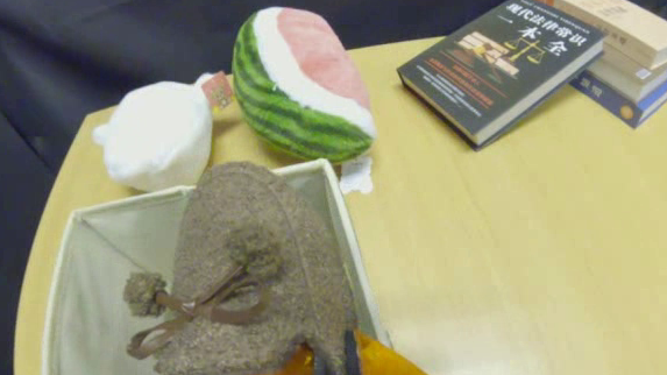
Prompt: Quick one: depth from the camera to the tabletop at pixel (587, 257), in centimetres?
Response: 30.3 cm.

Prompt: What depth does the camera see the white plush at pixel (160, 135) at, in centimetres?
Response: 36.7 cm.

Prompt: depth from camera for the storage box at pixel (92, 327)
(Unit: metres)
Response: 0.212 m.

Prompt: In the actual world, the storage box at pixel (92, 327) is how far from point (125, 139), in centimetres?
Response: 24.4 cm.

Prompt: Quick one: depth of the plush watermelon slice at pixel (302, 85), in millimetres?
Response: 358 mm.

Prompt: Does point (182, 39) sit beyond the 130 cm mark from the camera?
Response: No.

